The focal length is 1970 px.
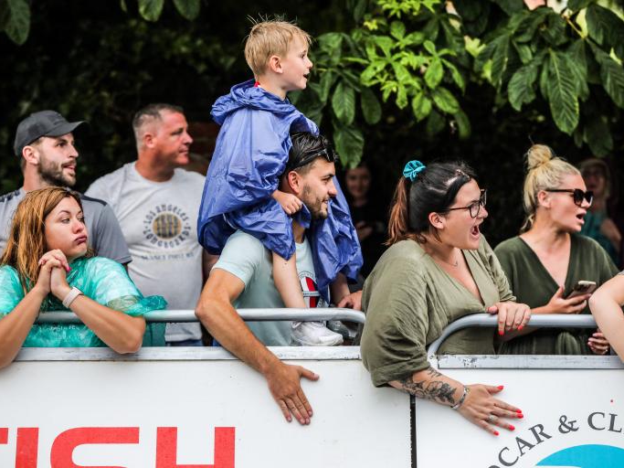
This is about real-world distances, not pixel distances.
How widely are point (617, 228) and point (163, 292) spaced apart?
359 centimetres

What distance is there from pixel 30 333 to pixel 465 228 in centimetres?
183

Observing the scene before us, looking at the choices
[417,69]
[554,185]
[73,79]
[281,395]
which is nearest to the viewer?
[281,395]

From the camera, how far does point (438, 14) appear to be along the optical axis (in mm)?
11855

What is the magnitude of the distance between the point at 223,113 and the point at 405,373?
5.73 feet

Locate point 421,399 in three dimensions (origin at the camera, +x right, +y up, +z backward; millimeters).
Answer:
(426, -645, -7654)

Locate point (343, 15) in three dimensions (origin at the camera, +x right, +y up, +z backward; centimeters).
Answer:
(23, 159, -1438)

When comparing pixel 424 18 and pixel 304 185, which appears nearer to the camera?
pixel 304 185

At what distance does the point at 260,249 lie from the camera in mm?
8101

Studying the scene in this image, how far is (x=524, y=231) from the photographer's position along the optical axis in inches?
395

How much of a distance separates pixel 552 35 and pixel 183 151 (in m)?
2.24

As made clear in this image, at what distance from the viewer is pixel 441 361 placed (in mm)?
7631

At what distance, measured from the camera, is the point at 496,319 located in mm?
7562

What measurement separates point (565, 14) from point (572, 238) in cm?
272

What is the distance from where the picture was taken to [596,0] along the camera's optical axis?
11.2 m

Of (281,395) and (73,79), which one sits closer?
(281,395)

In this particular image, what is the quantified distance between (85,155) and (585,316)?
7510 mm

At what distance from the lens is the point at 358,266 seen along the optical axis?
894 centimetres

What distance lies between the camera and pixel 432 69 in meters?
11.2

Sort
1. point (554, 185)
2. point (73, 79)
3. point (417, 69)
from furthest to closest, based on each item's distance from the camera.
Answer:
point (73, 79), point (417, 69), point (554, 185)

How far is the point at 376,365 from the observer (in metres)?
7.37

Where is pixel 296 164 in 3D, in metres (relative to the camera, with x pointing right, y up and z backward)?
(-0.07, 0.30, -8.44)
